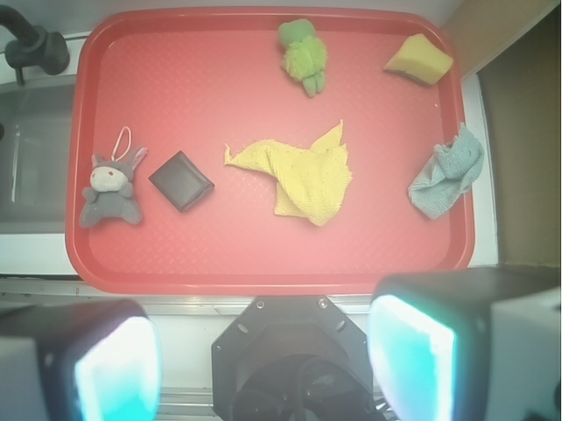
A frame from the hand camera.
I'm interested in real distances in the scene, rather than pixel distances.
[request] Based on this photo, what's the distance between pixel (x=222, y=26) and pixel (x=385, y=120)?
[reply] Approx. 22.8 centimetres.
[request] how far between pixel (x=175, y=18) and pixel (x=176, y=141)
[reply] Approx. 15.0 centimetres.
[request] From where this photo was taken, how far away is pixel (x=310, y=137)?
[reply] Approx. 33.5 centimetres.
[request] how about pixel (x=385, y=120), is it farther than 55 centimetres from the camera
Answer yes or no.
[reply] No.
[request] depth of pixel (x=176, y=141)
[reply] Approx. 33.2 centimetres.
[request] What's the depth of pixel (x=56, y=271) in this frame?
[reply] Approx. 32.7 centimetres.
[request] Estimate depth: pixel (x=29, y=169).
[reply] Approx. 33.7 centimetres.
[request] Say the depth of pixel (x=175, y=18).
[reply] Approx. 32.9 centimetres.
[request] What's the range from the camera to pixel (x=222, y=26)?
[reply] Approx. 34.2 centimetres.
